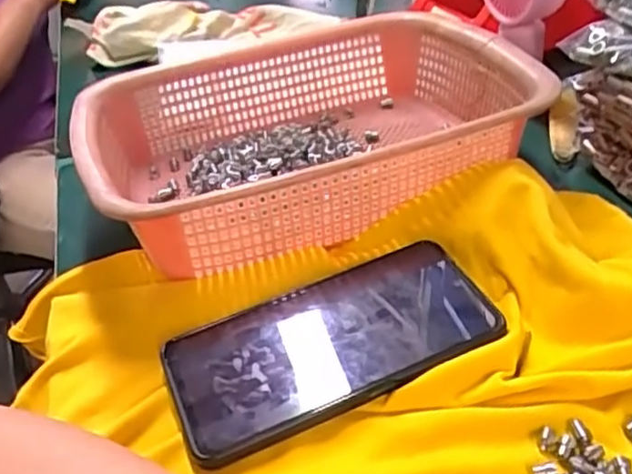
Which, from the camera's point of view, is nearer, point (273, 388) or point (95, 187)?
point (273, 388)

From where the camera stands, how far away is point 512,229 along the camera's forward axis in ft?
1.160

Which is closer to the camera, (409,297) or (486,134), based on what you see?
(409,297)

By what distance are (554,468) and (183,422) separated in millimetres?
163

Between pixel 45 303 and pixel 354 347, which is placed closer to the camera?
pixel 354 347

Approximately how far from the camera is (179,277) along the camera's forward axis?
15.40 inches

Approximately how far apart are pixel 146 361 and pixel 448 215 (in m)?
0.184

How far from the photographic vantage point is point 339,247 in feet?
1.328

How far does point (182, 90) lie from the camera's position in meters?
0.513

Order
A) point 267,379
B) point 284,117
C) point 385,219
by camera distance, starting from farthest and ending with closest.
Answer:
point 284,117
point 385,219
point 267,379

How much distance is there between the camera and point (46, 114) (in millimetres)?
1055

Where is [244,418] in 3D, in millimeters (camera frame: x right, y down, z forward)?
(-33, 83, 302)

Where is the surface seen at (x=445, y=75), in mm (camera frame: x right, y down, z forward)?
(103, -129, 525)

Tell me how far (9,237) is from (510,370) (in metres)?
0.914

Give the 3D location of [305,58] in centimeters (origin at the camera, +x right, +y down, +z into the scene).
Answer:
(-0.8, -14.2, 52.5)

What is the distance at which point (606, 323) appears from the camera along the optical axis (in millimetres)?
319

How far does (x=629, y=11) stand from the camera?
1.302 ft

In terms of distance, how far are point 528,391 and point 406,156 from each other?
142 millimetres

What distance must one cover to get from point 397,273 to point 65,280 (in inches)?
7.96

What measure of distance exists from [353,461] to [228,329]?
0.308 ft

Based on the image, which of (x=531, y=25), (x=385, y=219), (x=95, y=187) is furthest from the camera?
(x=531, y=25)

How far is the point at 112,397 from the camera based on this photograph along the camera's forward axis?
333 mm

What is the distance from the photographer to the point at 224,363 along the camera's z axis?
1.068 feet
